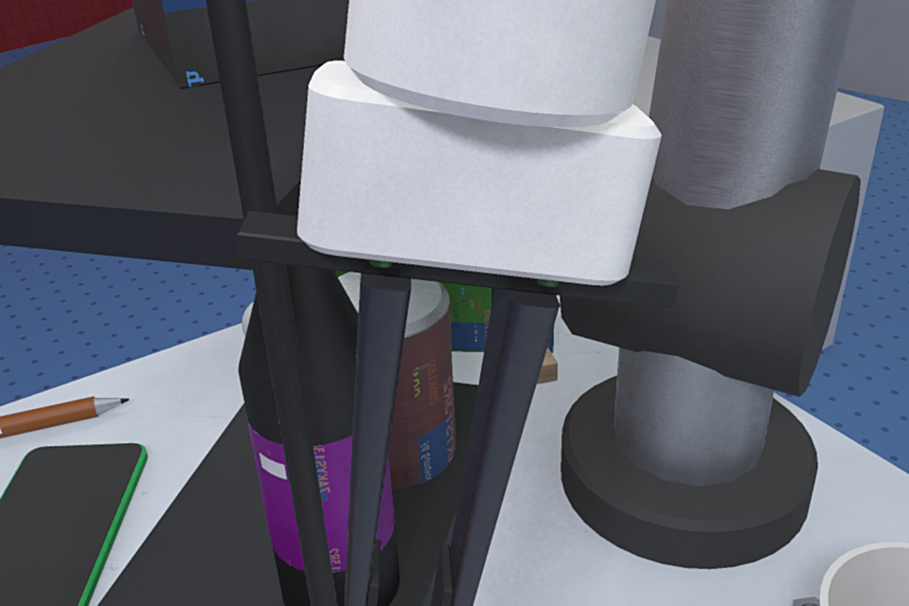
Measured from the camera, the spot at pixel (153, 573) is 47 cm away.
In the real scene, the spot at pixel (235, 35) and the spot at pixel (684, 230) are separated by 26 cm, point to point.
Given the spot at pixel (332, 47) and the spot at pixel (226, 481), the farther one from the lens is the spot at pixel (226, 481).
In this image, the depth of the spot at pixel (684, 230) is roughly 42 cm.
